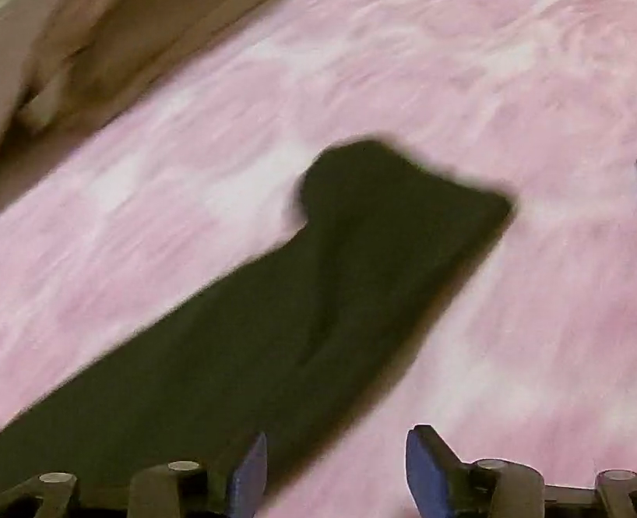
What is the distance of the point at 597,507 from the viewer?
0.252ft

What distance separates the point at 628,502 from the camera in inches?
2.91

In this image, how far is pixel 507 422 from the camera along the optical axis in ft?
0.666

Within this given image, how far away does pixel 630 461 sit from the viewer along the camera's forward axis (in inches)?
6.84

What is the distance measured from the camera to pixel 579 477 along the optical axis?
7.00 inches

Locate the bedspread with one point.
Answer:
(487, 72)
